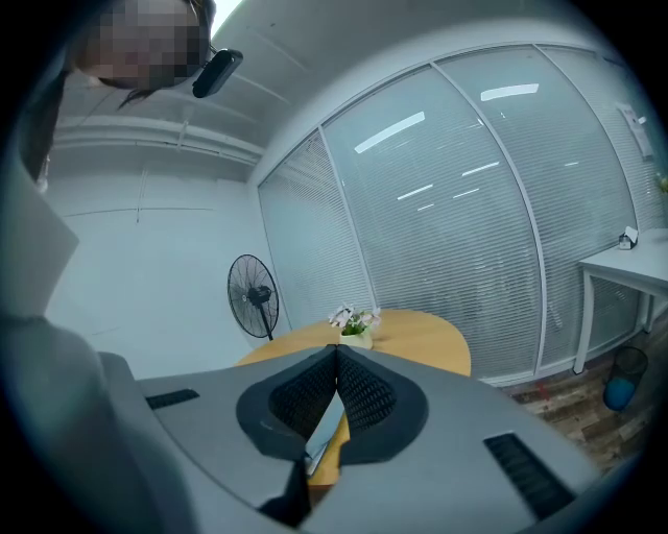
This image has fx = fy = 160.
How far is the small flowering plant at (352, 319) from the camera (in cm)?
60.9
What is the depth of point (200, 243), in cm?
132.4
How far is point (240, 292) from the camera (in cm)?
130.5
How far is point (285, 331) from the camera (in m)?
1.669
